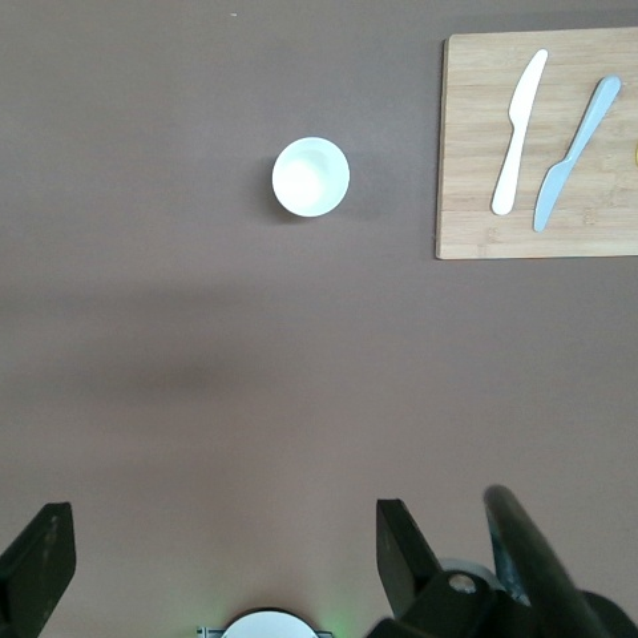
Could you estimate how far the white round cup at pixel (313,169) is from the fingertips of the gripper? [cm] The white round cup at pixel (313,169) is located 44.2 cm from the end effector's fingertips.
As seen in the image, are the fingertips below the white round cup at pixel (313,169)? Yes.
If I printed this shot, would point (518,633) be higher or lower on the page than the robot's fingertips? Point (518,633) is lower in the shot.
